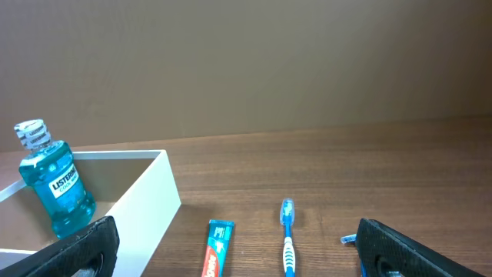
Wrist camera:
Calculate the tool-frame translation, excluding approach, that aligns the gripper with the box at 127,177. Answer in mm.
183 millimeters to the left / 145 millimeters down

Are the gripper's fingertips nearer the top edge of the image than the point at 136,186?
no

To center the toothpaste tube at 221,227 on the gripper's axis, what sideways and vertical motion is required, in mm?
32 millimeters to the left / 178 millimeters down

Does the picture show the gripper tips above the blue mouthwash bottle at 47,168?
no

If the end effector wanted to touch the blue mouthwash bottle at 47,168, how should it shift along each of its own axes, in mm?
254 millimeters to the left / 96 millimeters down / 199 millimeters forward

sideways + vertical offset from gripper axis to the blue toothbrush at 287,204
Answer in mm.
60 millimeters to the right / 155 millimeters down

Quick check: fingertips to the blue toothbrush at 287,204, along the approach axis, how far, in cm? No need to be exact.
20 centimeters

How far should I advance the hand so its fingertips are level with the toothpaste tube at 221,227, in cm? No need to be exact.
18 centimeters

